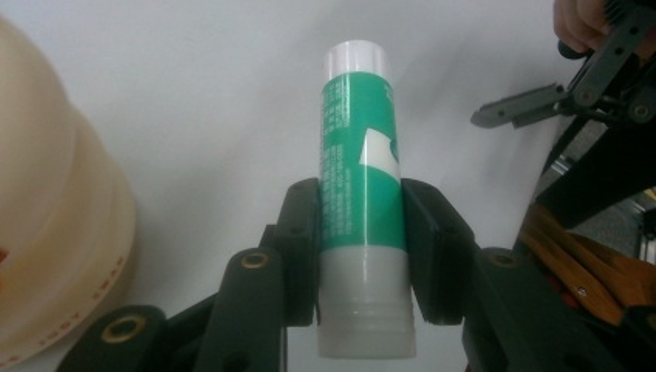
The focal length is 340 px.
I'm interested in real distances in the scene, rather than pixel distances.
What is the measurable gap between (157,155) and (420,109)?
174 mm

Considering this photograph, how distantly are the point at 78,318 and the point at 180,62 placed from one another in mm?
151

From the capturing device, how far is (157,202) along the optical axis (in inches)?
6.68

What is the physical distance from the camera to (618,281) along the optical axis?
288 millimetres

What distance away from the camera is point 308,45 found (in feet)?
0.789

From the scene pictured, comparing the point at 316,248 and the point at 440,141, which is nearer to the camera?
the point at 316,248

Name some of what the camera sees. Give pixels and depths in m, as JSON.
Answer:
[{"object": "glue stick", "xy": [359, 155], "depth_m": 0.088}]

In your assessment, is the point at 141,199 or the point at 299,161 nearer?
the point at 141,199

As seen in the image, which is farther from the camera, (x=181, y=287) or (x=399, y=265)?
(x=181, y=287)

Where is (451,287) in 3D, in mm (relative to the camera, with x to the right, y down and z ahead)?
(25, 20, 67)

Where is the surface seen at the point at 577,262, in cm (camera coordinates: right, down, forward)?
(23.2, 7.1, 31.0)

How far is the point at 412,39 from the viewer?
272 mm

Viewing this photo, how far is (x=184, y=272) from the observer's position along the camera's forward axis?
0.524ft

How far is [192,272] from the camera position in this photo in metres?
0.160

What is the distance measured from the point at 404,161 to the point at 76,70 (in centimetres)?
20.1

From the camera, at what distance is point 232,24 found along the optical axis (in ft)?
0.760

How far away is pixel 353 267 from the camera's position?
0.245ft

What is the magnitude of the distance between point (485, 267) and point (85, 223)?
0.117 metres
